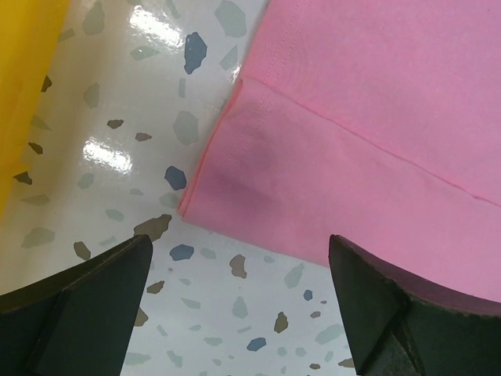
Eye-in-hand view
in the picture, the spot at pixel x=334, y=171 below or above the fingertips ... above
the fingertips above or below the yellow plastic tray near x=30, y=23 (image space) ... below
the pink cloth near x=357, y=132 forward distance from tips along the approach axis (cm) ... 8.3
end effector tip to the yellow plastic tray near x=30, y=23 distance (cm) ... 11.6
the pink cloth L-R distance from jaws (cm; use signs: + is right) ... 7.6
